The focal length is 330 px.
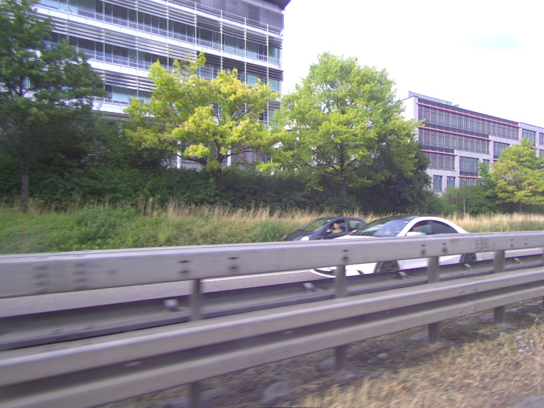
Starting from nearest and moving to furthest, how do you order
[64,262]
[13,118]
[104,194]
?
[64,262] < [13,118] < [104,194]

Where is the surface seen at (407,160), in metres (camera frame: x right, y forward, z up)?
(11.58, 27.88, 3.51)

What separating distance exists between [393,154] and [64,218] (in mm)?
22030

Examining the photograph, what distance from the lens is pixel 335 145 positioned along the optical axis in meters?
26.3

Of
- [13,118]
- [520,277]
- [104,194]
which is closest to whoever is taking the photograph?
[520,277]

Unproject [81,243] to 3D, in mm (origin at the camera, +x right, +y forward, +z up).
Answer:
(-7073, 12895, -1420)

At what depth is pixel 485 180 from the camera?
138 ft

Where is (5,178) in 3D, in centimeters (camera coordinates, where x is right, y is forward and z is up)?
(-1409, 1863, 129)

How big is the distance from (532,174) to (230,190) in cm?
3724

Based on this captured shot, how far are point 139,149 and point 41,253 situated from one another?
1229cm

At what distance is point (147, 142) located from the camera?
20045mm

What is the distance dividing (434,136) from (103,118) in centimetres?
4715

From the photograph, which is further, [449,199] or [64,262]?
[449,199]

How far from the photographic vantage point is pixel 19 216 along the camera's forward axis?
44.8ft

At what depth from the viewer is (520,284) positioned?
3.79 m

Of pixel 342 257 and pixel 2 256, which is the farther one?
pixel 2 256

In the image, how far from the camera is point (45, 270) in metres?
9.27

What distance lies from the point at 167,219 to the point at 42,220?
186 inches

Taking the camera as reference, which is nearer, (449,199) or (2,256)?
(2,256)

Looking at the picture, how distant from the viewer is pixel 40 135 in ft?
55.3

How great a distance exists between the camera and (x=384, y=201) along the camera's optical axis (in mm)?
31385

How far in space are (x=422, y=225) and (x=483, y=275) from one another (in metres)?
5.09

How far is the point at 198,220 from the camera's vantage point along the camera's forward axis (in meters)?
16.3
